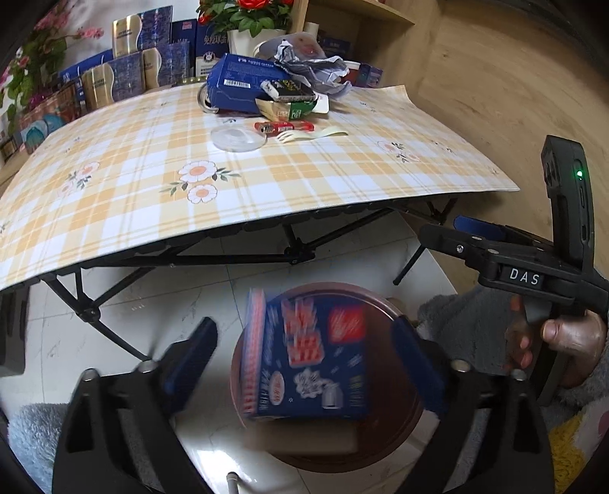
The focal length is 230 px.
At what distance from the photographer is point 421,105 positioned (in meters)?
0.705

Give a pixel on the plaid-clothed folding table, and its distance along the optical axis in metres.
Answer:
(266, 182), 0.202 metres

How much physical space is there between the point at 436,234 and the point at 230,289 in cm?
61.1

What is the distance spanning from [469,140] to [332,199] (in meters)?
0.734

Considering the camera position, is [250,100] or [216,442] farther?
[216,442]

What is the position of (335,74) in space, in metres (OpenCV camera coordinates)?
(0.056, -0.306, 0.313)

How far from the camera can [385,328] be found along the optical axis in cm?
32.5

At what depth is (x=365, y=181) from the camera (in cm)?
23.2

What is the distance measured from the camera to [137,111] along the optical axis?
31.2 cm

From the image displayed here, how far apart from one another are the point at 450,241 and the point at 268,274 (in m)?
0.619

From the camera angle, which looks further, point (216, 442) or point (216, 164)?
point (216, 442)

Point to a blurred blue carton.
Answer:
[308,357]

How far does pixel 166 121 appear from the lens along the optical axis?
0.908 feet

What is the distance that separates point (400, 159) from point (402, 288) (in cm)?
57.4

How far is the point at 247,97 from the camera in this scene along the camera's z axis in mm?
261

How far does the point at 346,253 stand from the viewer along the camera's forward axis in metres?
0.816

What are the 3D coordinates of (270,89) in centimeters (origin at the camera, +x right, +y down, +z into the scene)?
(-4.1, -20.8, 24.4)

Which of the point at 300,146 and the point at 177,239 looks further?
the point at 300,146

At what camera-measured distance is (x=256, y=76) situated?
0.913ft
